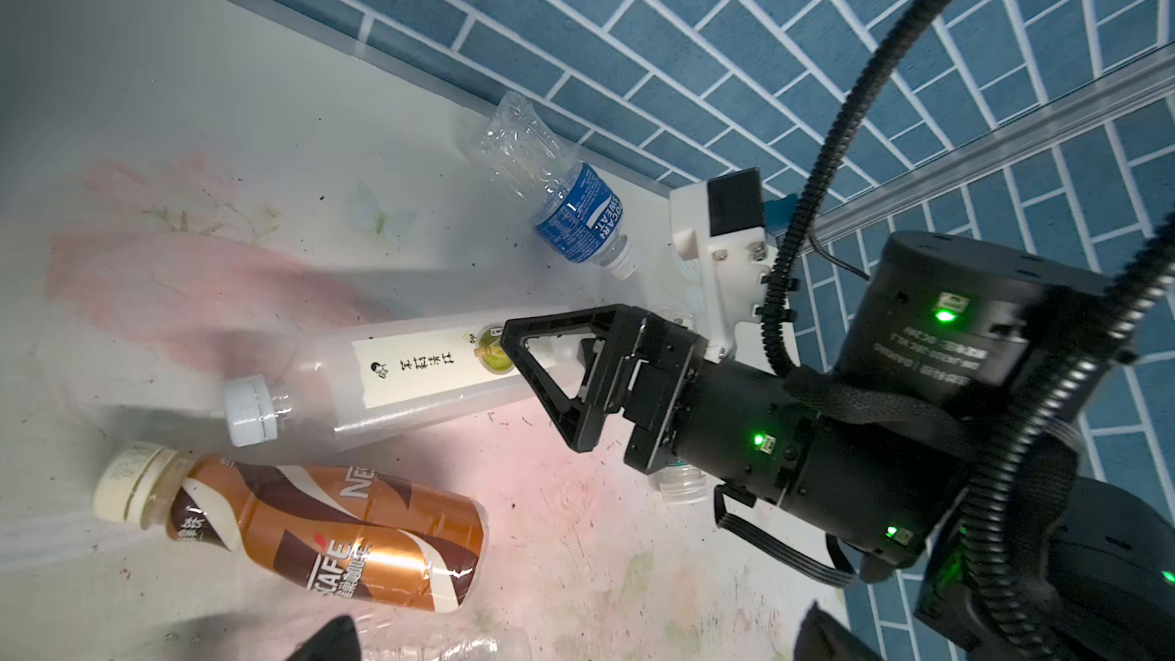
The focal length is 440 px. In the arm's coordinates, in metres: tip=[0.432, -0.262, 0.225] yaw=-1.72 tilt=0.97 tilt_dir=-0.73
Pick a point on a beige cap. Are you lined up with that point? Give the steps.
Beige cap: pixel (130, 476)
Where the gripper would land if lowered straight down: (361, 575)
Offset right in the image ≈ -0.090 m
Offset up in the image ≈ 0.040 m
Image right, in the arm's axes = (cos(yaw), sin(yaw)) = (cos(-1.72), sin(-1.72)) = (-0.149, -0.989)
Image up, in the arm's axes = (-sin(yaw), cos(yaw)) = (0.989, -0.149)
Move = offset right · image right + offset up · image up = -0.090 · (-0.149, -0.989) + 0.040 · (0.989, -0.149) = (0.053, 0.083) m
Goal = tip + move = (0.432, -0.262) + (0.053, 0.083) = (0.485, -0.179) m
Distance to move = √(0.053² + 0.083²) = 0.098 m
Lined up (within 0.02 m)? 0.098 ≥ 0.02, so no
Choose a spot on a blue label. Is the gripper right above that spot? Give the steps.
Blue label: pixel (581, 222)
Where the gripper would land if lowered straight down: (361, 575)
Offset right in the image ≈ 0.134 m
Offset up in the image ≈ 0.234 m
Image right, in the arm's axes = (cos(yaw), sin(yaw)) = (cos(-1.72), sin(-1.72)) = (-0.149, -0.989)
Image up, in the arm's axes = (-sin(yaw), cos(yaw)) = (0.989, -0.149)
Move = offset right · image right + offset up · image up = 0.134 · (-0.149, -0.989) + 0.234 · (0.989, -0.149) = (0.211, -0.167) m
Goal = tip + move = (0.432, -0.262) + (0.211, -0.167) = (0.643, -0.429) m
Distance to move = √(0.211² + (-0.167)²) = 0.269 m
Lined up (within 0.02 m)? 0.269 ≥ 0.02, so no
